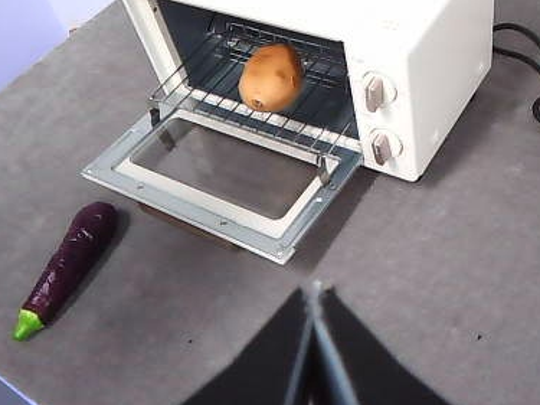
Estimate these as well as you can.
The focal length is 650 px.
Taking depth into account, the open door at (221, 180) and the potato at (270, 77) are 0.165 metres apart.
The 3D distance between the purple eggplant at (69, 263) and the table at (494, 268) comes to 0.440 metres.
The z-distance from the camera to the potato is 0.676 metres.
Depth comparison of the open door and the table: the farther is the open door.
